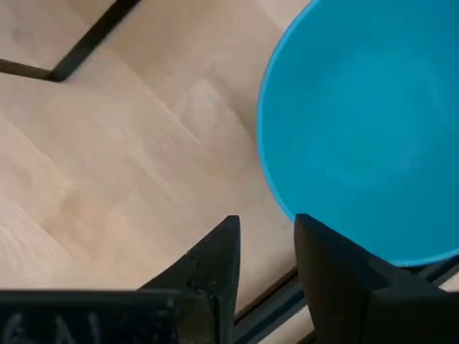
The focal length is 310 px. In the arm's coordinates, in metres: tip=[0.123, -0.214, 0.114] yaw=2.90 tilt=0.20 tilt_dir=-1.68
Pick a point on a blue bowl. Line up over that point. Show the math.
Blue bowl: pixel (399, 108)
Where the gripper would land: (253, 172)
Offset right in the image ~ 0.092 m
Offset up in the image ~ 0.046 m
Image right, in the arm's axes = (cos(yaw), sin(yaw)) = (cos(2.90), sin(2.90)) = (-0.971, 0.239)
Image up, in the arm's axes = (-sin(yaw), cos(yaw)) = (-0.239, -0.971)
Move = offset right * image right + offset up * image up = 0.092 * (-0.971, 0.239) + 0.046 * (-0.239, -0.971) = (-0.100, -0.023) m
New position = tip + move = (0.123, -0.214) + (-0.100, -0.023) = (0.023, -0.237) m
Length of the move = sqrt((-0.100)**2 + (-0.023)**2) = 0.103 m
Already lined up (within 0.02 m)? 0.103 >= 0.02, so no
